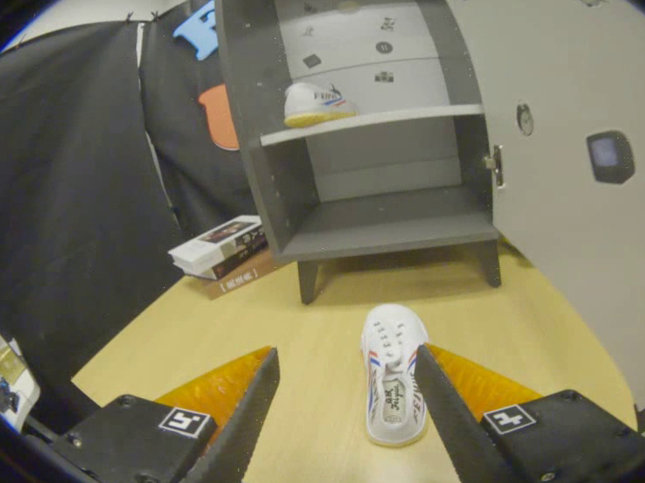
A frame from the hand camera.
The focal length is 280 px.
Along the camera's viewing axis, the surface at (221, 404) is 9 centimetres out.
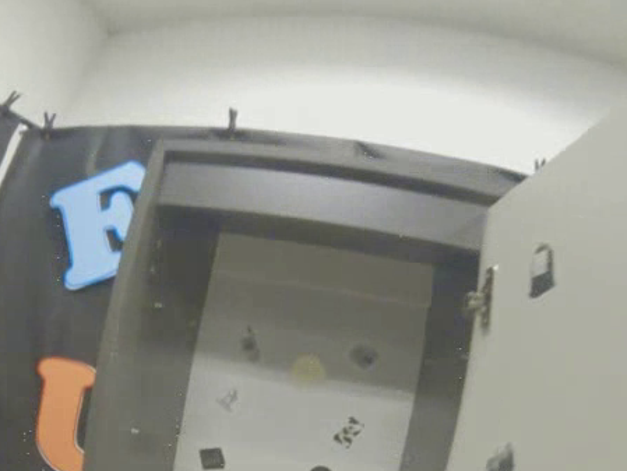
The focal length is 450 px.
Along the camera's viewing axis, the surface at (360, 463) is 58 centimetres out.
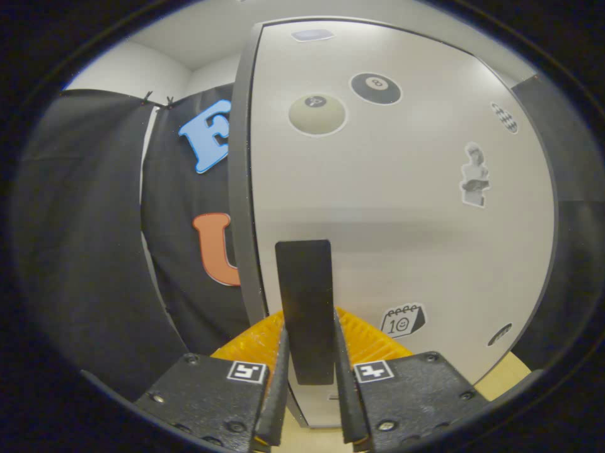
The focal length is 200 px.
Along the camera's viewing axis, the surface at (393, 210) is 14 centimetres out.
